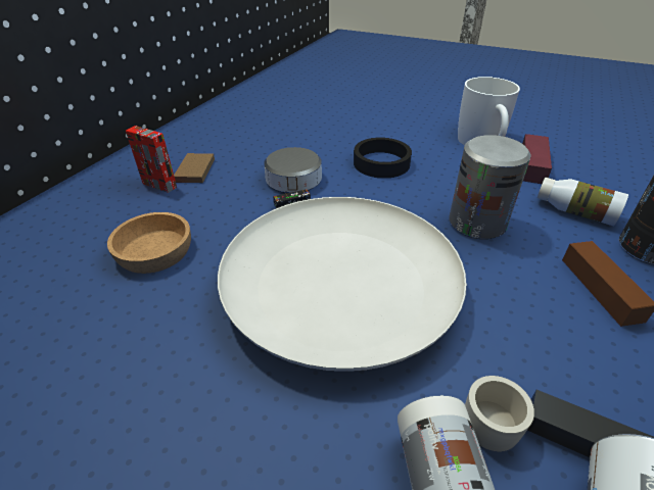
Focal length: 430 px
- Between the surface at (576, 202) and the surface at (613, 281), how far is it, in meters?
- Approximately 0.148 metres.
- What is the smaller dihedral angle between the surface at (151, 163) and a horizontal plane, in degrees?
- Approximately 90 degrees.
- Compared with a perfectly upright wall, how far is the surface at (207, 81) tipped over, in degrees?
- Approximately 0 degrees.
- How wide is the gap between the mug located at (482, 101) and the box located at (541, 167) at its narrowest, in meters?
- Approximately 0.029 metres.
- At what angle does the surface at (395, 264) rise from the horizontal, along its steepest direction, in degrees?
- Approximately 0 degrees.
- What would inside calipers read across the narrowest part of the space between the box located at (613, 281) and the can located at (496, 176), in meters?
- Approximately 0.072 metres.
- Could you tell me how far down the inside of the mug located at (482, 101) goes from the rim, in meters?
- Approximately 0.087 metres.
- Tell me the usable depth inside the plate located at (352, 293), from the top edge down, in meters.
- Approximately 0.029 metres.
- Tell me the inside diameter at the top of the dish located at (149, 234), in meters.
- Approximately 0.084 metres.
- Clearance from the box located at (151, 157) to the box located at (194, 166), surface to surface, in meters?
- Approximately 0.008 metres.
